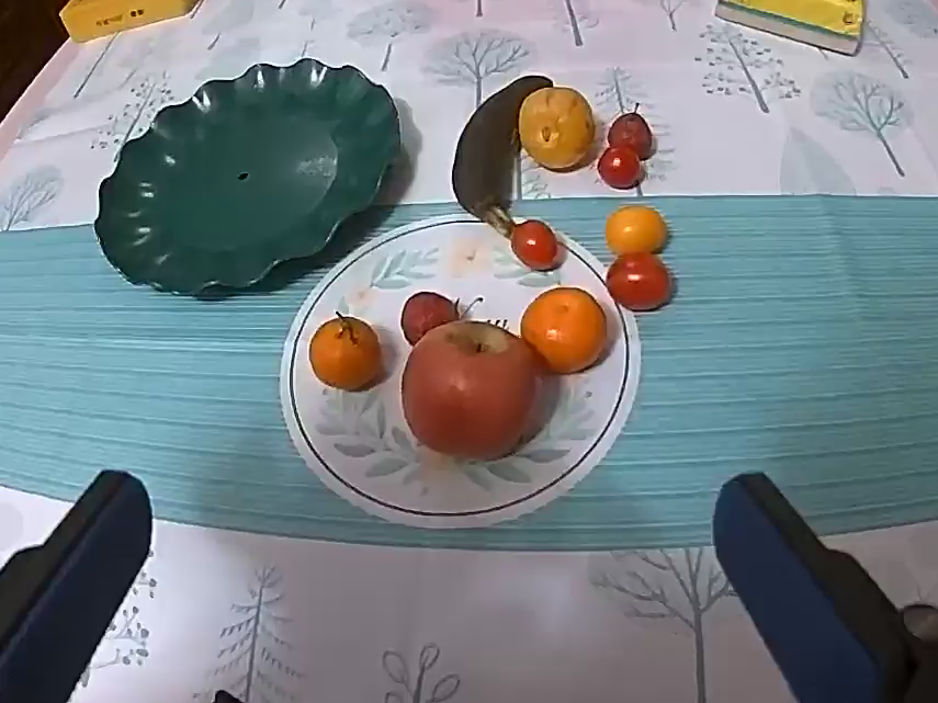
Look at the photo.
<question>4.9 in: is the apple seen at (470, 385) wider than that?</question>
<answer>nope</answer>
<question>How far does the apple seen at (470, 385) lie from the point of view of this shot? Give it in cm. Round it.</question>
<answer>around 31 cm</answer>
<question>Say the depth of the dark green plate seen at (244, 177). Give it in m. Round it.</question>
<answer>around 0.49 m</answer>
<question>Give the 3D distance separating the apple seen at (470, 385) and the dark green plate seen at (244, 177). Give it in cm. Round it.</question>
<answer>around 28 cm</answer>
